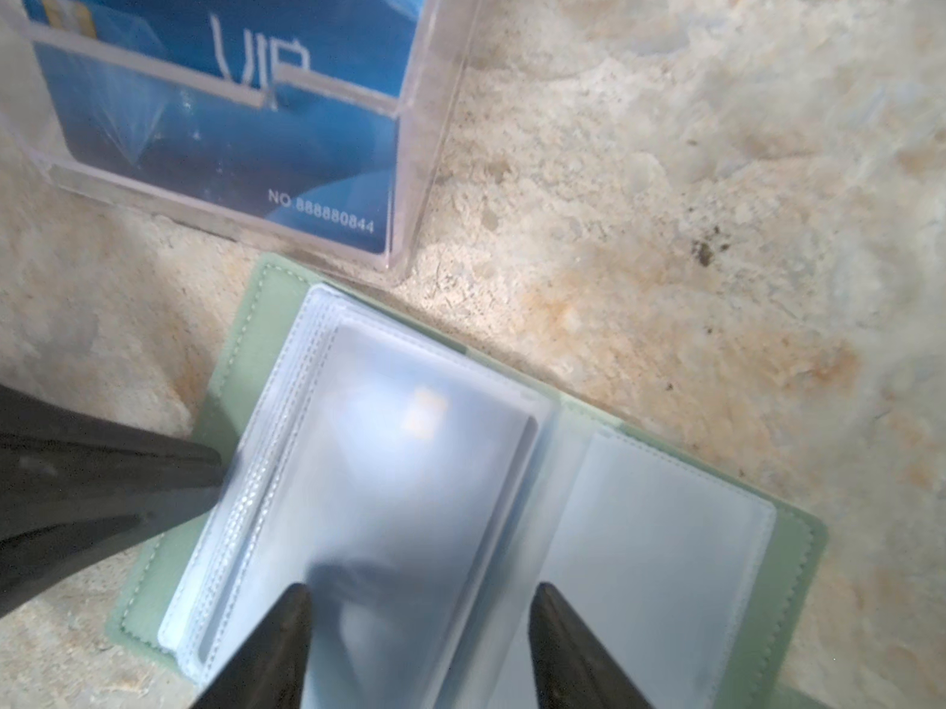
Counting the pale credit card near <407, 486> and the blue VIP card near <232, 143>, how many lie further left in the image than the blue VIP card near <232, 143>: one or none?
None
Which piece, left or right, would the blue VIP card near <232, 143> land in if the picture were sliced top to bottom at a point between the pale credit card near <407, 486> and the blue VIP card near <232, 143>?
Left
